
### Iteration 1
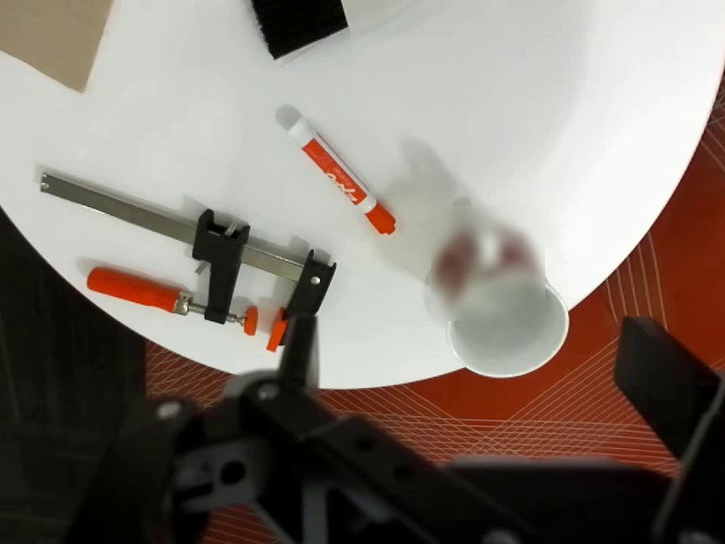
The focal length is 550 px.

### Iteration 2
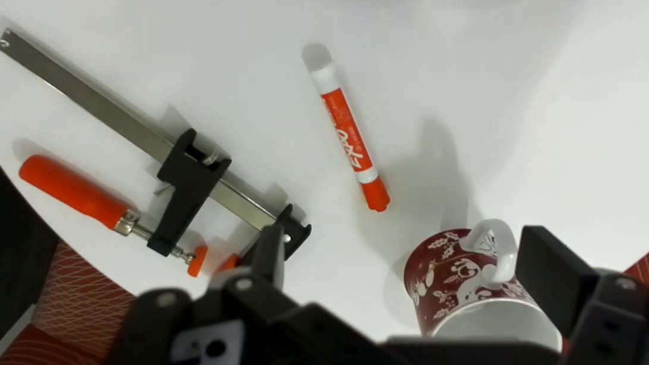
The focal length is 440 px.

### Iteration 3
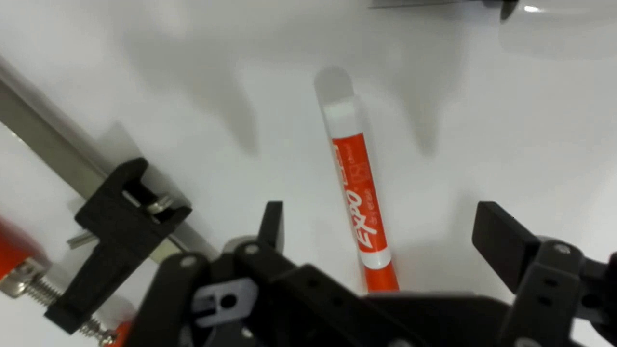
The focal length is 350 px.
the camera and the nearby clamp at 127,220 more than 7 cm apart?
Yes.
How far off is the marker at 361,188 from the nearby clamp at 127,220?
11.7 cm.
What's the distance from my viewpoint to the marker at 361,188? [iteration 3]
17.8 cm.
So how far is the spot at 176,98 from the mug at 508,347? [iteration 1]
33.1 cm.
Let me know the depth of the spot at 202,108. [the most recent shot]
18.0 cm.
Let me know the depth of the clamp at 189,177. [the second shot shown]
32.0 cm.
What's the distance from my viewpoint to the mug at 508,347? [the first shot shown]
45.5 cm.
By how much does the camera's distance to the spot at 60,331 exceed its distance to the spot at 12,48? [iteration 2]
46.3 cm.
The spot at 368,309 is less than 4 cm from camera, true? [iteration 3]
No.
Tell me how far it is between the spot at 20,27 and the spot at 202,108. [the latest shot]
9.1 cm.
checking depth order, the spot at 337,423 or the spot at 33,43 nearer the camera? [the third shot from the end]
The spot at 337,423.
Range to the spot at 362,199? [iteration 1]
45.8 cm.
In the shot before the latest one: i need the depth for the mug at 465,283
30.3 cm.
